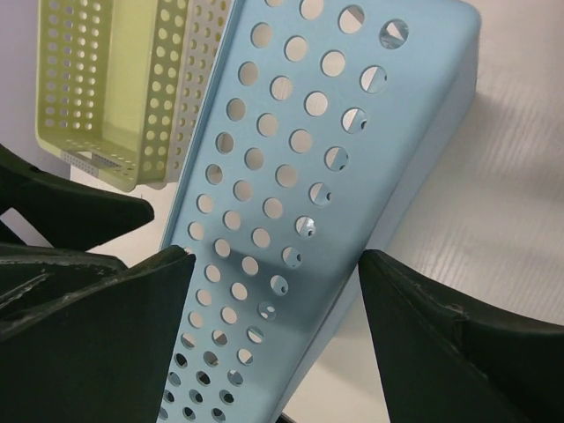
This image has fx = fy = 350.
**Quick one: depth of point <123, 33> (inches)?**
Approximately 16.8 in.

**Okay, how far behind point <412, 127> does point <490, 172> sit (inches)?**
Approximately 5.8 in.

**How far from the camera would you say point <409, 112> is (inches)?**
Approximately 4.4 in.

